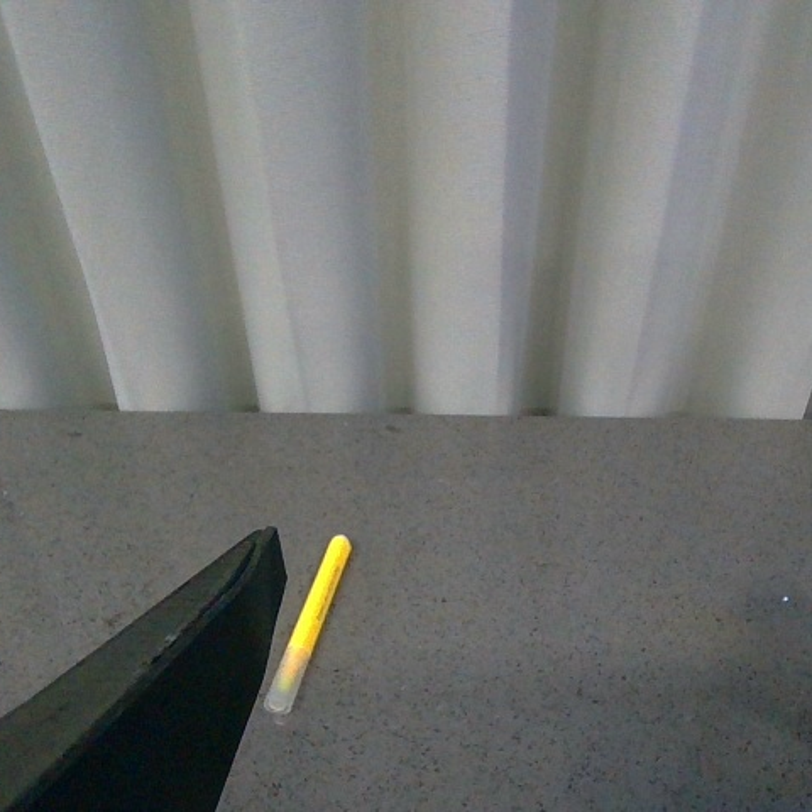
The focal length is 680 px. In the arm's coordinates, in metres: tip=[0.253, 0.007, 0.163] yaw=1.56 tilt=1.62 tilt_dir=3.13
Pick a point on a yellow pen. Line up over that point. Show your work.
Yellow pen: pixel (312, 618)
Where the gripper would land: below the picture
Error right in the picture ≈ -0.110 m
Error up in the picture ≈ 0.230 m
Picture right, in the arm's axes = (cos(yaw), sin(yaw)) = (cos(1.56), sin(1.56)) = (0.011, 1.000)
Picture up, in the arm's axes = (-sin(yaw), cos(yaw)) = (-1.000, 0.011)
Move = error right × picture right + error up × picture up = -0.110 × (0.011, 1.000) + 0.230 × (-1.000, 0.011) = (-0.231, -0.107) m
New position = tip + move = (0.253, 0.007) + (-0.231, -0.107) = (0.022, -0.100) m
Length of the move = √((-0.231)² + (-0.107)²) = 0.255 m
Lined up already (within 0.02 m)? 0.255 ≥ 0.02, so no
